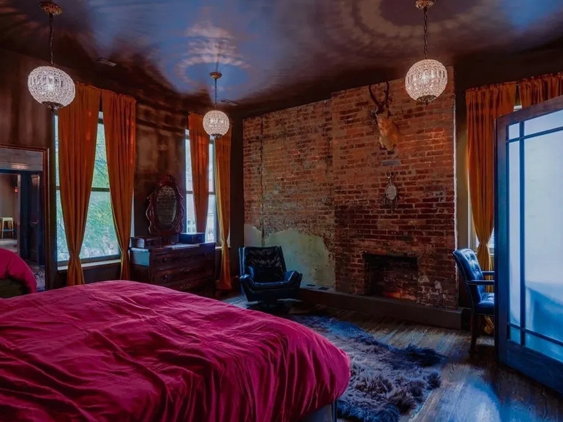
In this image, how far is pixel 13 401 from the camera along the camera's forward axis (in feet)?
3.79

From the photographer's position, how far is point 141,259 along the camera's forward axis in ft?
14.7

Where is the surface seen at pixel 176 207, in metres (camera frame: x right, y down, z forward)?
(-1.56, -0.06, 5.21)

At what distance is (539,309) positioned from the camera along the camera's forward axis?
9.14 ft

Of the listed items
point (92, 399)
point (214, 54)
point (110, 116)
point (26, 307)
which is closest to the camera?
point (92, 399)

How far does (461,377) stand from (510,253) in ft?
3.71

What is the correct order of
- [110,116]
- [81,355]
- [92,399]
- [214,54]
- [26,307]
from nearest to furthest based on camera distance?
[92,399], [81,355], [26,307], [214,54], [110,116]

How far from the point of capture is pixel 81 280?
13.1 ft

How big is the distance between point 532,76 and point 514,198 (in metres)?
1.75

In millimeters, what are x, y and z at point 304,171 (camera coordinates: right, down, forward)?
(375, -637, 5604)

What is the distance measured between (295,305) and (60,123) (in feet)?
12.1

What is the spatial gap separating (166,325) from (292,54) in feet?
9.95

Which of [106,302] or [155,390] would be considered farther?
[106,302]

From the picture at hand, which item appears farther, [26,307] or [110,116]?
[110,116]

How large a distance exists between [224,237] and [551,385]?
4.55 meters

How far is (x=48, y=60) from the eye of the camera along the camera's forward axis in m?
3.81

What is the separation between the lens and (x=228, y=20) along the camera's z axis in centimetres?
299

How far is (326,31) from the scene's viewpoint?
320cm

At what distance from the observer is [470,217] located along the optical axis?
4211mm

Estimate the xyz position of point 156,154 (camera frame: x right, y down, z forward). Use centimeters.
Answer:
(-180, -81, 504)

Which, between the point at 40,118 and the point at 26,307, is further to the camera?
the point at 40,118

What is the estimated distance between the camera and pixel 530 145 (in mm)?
2861

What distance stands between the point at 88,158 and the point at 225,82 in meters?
1.92
